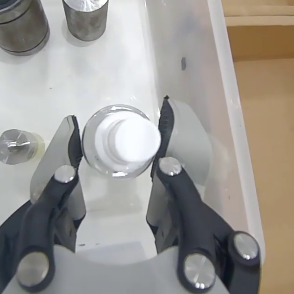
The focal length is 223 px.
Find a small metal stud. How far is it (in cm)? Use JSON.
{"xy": [15, 147], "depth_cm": 15.6}
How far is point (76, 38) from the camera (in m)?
0.216
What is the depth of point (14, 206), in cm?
19.2
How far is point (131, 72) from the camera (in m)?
0.219
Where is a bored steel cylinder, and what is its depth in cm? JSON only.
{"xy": [83, 7], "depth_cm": 16.6}
